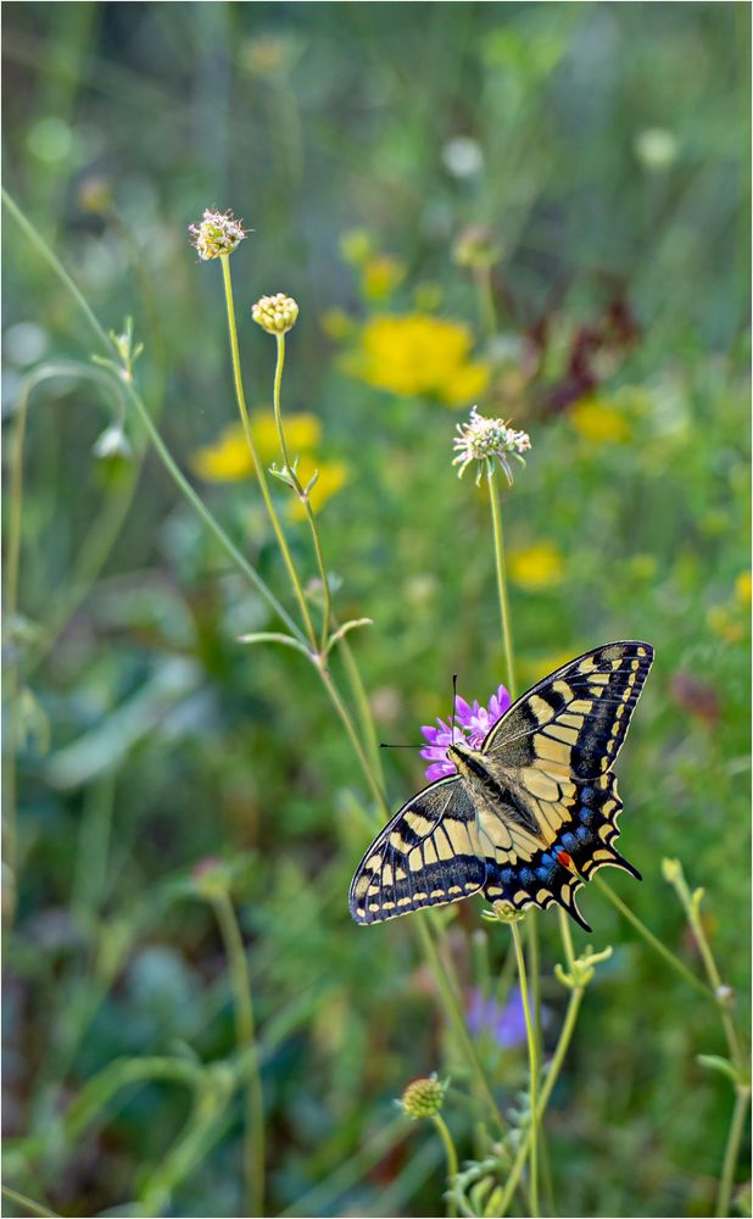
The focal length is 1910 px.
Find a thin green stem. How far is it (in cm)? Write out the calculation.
Location: (256, 458)
Endpoints: (223, 257), (311, 645)
Apparent size = sqrt((311 - 223)^2 + (645 - 257)^2) = 398 px
Actual size ≈ 6.3 cm
Distance = focal length * actual size / apparent size = 1910 * 6.3 / 398 = 30.2 cm
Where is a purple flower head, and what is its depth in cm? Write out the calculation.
Location: (463, 730)
Endpoints: (427, 767), (506, 691)
Apparent size = sqrt((506 - 427)^2 + (767 - 691)^2) = 110 px
Actual size ≈ 2.0 cm
Distance = focal length * actual size / apparent size = 1910 * 2.0 / 110 = 34.7 cm
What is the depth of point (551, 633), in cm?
51.8
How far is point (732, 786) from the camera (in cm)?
44.7
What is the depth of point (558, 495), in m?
0.53
